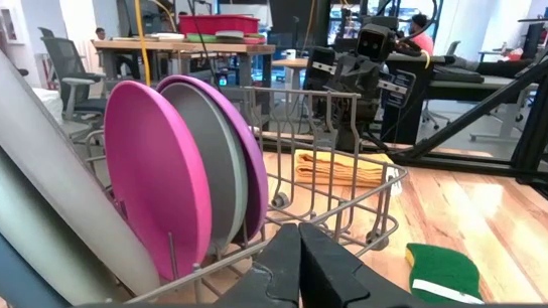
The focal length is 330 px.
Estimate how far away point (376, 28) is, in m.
0.570
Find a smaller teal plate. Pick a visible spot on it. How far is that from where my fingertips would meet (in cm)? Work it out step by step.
Where the fingertips would meet: pixel (300, 241), depth: about 11.0 cm
Smaller teal plate: pixel (219, 161), depth: about 29.3 cm
Ahead = object depth - fingertip depth = 29.3 - 11.0 = 18.3 cm
Right of the fingertips: about -5.6 cm
Down from the fingertips: about -3.9 cm
Distance = sqrt(ahead^2 + right^2 + down^2) = sqrt(18.3^2 + (-5.6)^2 + (-3.9)^2) = 19.5 cm
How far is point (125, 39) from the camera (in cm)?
249.0
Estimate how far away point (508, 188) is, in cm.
62.3
